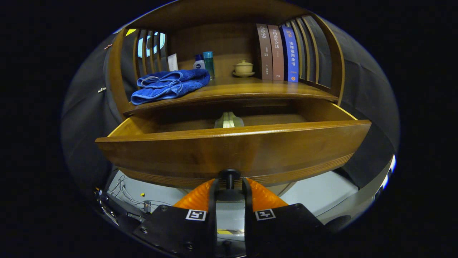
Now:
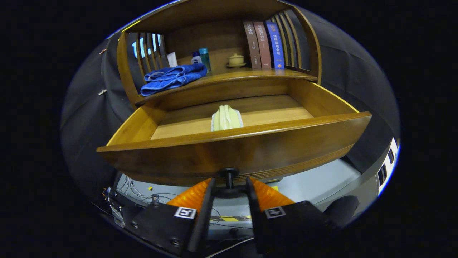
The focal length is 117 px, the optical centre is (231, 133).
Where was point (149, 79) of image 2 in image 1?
[141, 84]
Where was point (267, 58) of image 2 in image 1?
[280, 69]
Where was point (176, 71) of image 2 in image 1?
[172, 77]
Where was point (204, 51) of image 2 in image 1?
[209, 54]
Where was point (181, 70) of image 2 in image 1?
[178, 77]
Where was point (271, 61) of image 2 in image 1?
[284, 72]
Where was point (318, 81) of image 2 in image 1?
[338, 103]
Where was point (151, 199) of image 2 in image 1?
[143, 205]
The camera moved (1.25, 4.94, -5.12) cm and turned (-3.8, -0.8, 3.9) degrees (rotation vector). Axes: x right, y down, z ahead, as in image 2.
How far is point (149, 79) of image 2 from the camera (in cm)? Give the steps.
Match in image 1: (141, 84)
Lens distortion: too large to triangulate
Depth by eye ≈ 25.4 cm
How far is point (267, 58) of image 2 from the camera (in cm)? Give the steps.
Match in image 1: (280, 69)
Lens distortion: too large to triangulate
Depth by eye ≈ 33.7 cm
